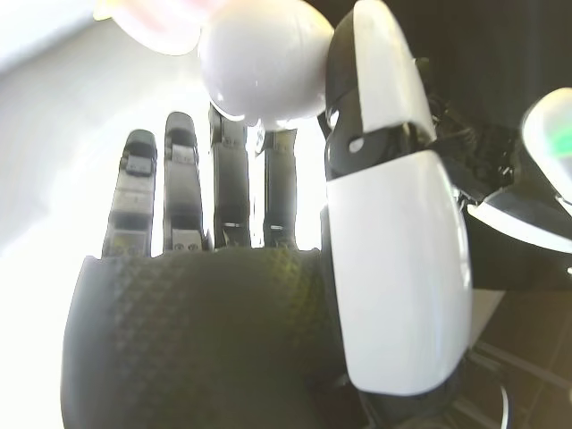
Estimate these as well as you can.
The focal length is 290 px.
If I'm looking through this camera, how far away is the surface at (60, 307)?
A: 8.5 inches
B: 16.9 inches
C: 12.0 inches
C
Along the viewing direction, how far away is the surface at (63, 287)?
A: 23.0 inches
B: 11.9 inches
B
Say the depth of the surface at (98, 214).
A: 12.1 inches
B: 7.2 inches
A
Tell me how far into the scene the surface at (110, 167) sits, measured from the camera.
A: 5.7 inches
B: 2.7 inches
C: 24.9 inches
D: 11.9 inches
D
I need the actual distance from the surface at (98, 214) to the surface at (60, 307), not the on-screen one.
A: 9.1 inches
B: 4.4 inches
B
